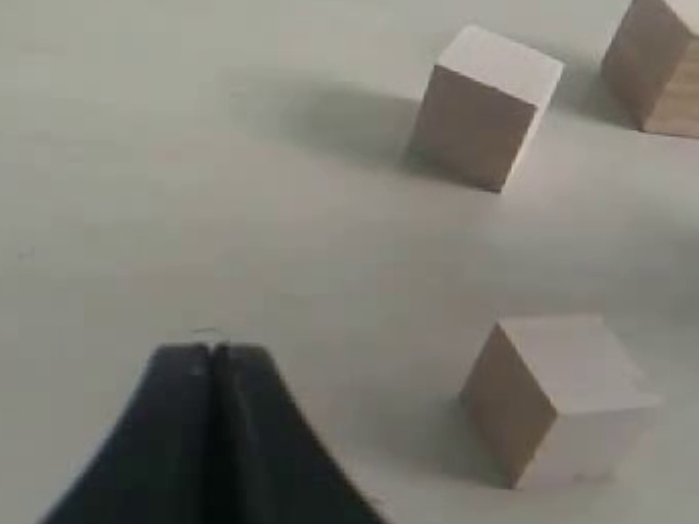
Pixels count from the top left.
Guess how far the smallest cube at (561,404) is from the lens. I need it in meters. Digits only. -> 0.306
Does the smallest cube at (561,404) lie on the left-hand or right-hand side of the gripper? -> right
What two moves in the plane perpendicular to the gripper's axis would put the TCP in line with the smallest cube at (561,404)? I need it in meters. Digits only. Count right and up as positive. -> [0.105, -0.108]
